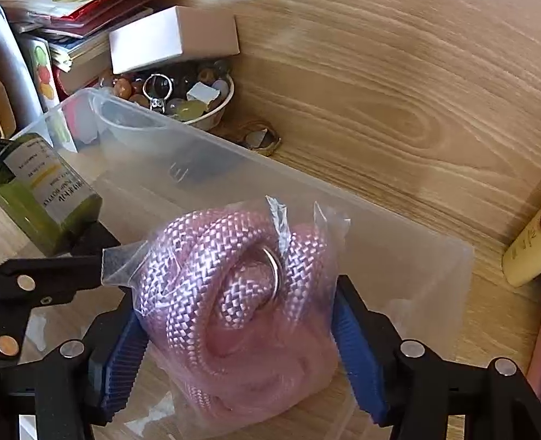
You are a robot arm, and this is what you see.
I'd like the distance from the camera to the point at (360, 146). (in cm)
It's roughly 26.4 cm from the lens.

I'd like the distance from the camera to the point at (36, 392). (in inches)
I'd say 2.2 in.

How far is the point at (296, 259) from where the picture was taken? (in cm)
Depth: 10.0 cm.

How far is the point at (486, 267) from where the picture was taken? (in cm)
Close to 23.3 cm.

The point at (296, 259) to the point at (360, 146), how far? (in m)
Best guess: 0.191 m.

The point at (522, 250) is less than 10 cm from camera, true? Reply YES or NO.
NO.

